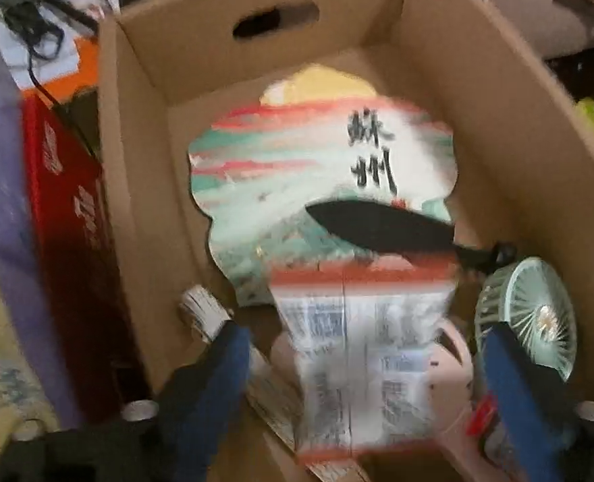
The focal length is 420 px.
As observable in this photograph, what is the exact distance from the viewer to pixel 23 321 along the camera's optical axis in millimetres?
146

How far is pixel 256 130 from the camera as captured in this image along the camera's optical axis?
0.308 m

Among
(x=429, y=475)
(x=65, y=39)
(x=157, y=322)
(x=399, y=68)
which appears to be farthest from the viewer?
(x=65, y=39)

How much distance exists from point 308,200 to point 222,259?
0.232 ft

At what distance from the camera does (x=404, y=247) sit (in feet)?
0.873

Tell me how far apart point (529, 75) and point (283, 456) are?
27.2 cm

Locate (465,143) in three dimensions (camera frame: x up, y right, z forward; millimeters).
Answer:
(75, 128, 294)

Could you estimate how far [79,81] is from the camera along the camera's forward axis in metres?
0.368

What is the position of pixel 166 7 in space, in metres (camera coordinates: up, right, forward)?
(0.152, -0.093, 0.237)

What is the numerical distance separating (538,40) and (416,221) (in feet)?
1.057

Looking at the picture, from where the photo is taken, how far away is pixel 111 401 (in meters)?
0.208

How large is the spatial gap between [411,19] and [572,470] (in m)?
0.329

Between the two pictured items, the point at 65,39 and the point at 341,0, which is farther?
the point at 65,39

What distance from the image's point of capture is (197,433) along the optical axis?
82 millimetres

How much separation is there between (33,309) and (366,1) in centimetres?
30.8

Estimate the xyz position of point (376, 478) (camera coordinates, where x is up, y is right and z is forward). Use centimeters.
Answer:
(-14.8, 4.3, 22.3)

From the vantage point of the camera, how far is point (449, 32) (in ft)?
0.832

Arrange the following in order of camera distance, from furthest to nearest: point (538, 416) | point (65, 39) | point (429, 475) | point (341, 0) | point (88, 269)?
1. point (65, 39)
2. point (341, 0)
3. point (88, 269)
4. point (429, 475)
5. point (538, 416)

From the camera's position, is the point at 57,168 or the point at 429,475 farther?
the point at 57,168

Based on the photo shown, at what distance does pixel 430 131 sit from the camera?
30.1 cm

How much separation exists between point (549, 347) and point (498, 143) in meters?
0.142

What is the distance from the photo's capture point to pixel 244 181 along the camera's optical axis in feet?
0.956

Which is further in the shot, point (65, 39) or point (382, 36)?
point (65, 39)
